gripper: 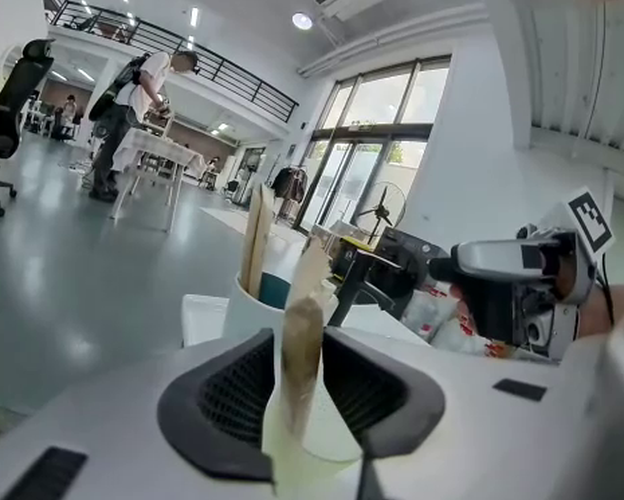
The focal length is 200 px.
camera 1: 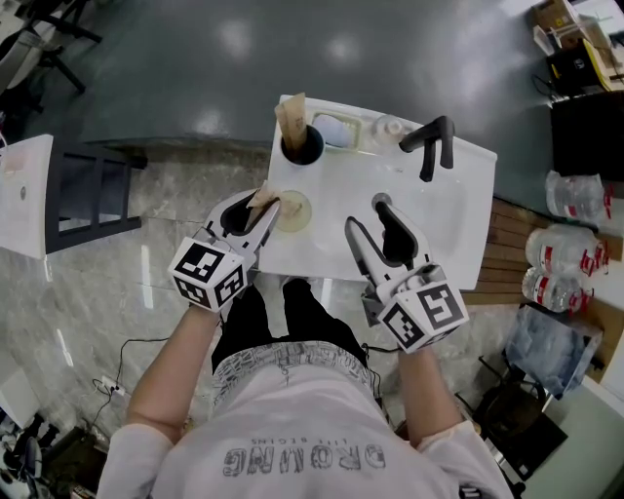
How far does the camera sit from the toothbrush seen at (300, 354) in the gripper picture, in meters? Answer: 0.08m
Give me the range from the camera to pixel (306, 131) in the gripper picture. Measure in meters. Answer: 4.74m
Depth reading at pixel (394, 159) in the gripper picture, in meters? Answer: 3.15m
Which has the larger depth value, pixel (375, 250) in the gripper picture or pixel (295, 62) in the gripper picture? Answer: Pixel (295, 62) in the gripper picture
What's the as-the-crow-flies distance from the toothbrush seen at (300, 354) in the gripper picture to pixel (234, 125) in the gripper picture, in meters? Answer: 7.37m
